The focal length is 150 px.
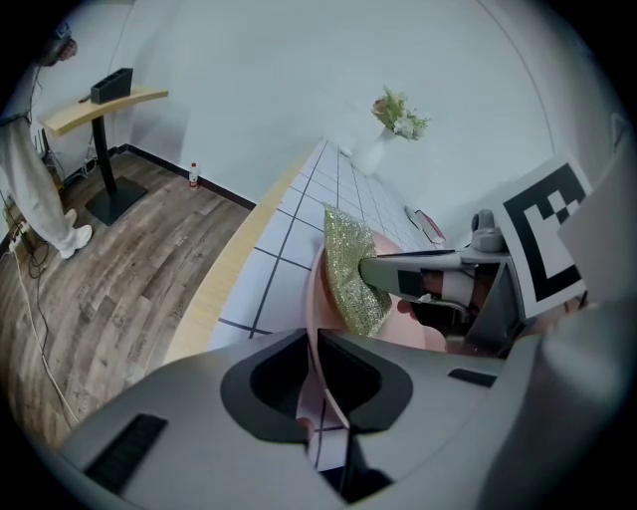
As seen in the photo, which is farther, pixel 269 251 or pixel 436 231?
pixel 436 231

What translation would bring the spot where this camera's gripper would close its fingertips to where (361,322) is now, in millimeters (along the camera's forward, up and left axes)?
(21, -9, -36)

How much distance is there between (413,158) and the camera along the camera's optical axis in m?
0.69

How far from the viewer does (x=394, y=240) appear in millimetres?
331

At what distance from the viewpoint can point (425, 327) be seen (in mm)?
191

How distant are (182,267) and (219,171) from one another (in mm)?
711

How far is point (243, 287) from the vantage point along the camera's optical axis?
0.11 m

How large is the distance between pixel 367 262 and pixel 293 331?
9.5 cm

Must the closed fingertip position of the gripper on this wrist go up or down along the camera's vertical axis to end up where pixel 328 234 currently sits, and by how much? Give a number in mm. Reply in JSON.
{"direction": "up", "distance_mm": 72}

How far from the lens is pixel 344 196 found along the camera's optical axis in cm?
31.2

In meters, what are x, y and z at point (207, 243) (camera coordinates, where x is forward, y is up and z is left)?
(0.807, 0.075, 0.660)

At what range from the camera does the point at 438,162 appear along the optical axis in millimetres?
663

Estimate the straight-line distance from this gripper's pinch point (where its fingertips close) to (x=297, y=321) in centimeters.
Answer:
2.3

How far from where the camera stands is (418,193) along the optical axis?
2.734ft

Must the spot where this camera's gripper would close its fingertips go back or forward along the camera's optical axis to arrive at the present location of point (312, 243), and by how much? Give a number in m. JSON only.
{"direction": "forward", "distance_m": 0.066}

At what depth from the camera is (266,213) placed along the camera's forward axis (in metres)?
0.16

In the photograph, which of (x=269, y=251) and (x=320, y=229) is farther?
(x=320, y=229)

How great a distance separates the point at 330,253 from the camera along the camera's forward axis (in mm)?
134

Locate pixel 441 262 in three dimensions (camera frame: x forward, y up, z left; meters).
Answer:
(0.082, -0.004, -0.083)

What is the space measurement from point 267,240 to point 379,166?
90.9 cm

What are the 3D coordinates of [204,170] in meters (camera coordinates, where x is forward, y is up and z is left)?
(0.886, 0.638, 0.828)

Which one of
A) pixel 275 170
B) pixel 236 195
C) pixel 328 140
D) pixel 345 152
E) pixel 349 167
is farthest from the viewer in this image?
pixel 236 195

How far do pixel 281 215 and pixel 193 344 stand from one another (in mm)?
151

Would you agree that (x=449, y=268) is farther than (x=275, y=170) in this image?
No

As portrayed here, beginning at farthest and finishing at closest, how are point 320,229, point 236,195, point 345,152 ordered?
point 236,195, point 345,152, point 320,229

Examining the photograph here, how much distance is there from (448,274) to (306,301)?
0.11 m

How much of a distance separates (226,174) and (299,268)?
114.9 cm
